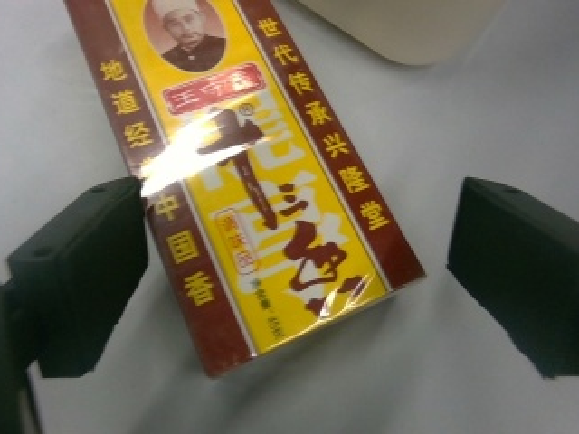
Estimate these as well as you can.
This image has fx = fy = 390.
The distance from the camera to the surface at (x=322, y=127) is 4.3 inches.
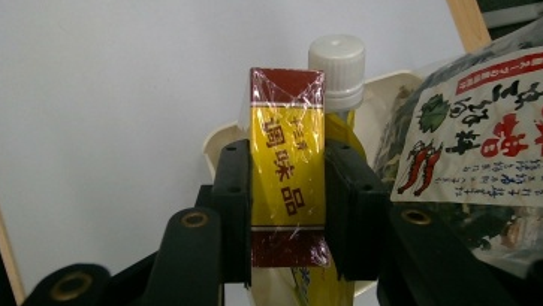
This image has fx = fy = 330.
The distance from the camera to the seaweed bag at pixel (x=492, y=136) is 7.9 inches.
